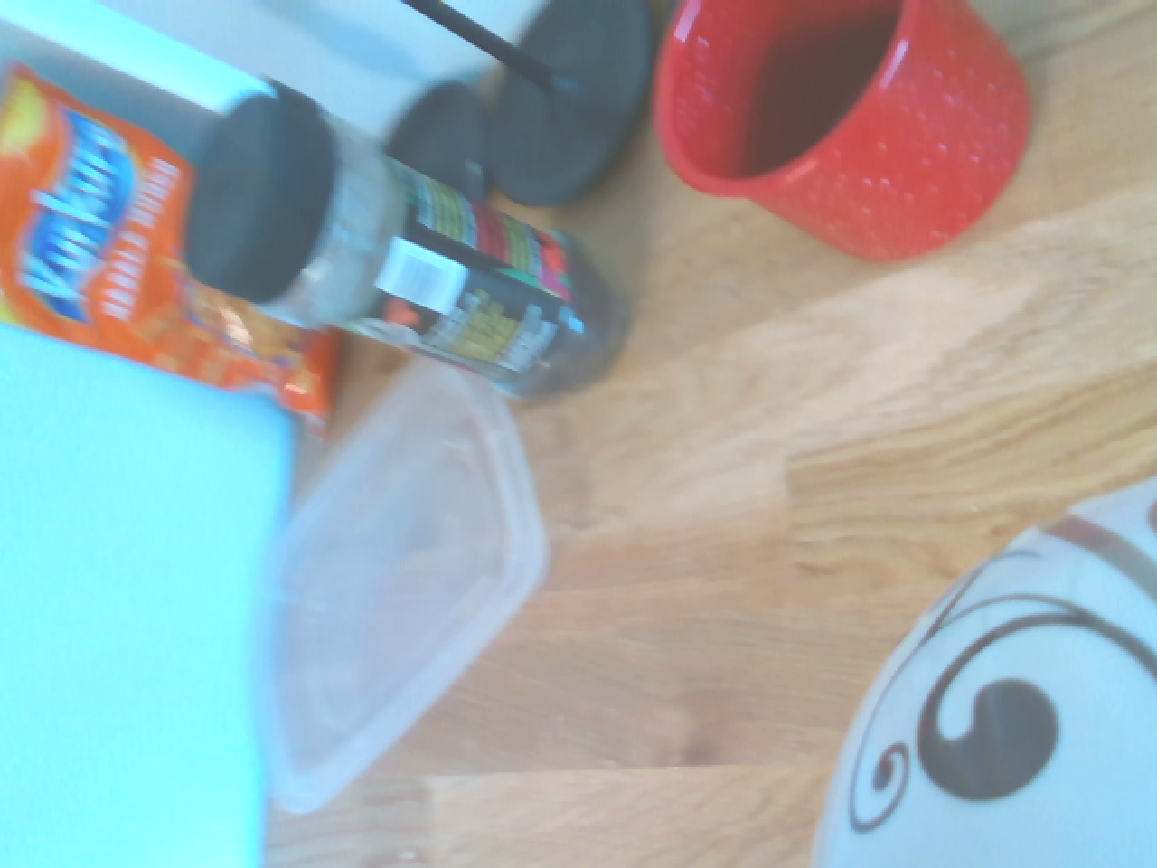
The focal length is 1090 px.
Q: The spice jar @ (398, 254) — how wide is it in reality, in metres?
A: Around 0.061 metres.
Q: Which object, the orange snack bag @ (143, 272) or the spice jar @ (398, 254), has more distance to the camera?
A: The orange snack bag.
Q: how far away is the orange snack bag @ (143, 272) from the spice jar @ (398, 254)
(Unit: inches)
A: Around 10.8 inches.
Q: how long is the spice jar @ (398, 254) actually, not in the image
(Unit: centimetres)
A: Around 17.1 centimetres.
